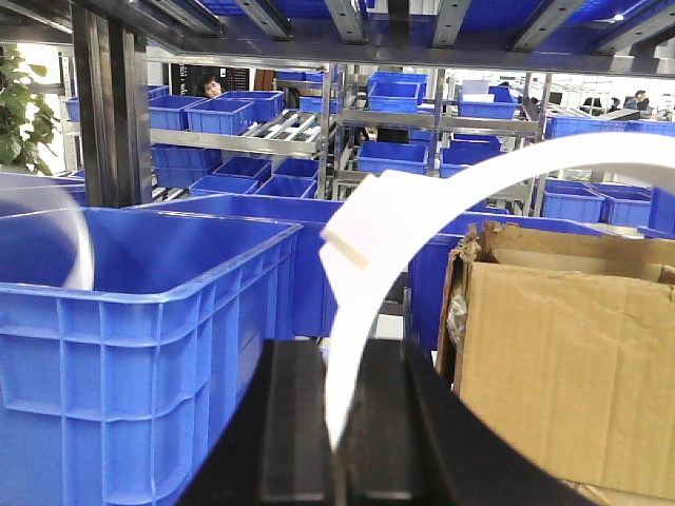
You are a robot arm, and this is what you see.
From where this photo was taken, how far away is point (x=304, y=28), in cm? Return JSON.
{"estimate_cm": 103.7}
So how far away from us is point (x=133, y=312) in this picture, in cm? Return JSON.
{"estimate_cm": 31.9}
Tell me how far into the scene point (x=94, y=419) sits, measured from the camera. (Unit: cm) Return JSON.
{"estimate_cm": 33.4}
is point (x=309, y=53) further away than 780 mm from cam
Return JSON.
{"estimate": true}
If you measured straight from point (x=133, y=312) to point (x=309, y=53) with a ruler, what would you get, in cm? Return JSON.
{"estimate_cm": 84.0}
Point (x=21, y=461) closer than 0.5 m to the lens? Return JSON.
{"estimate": true}
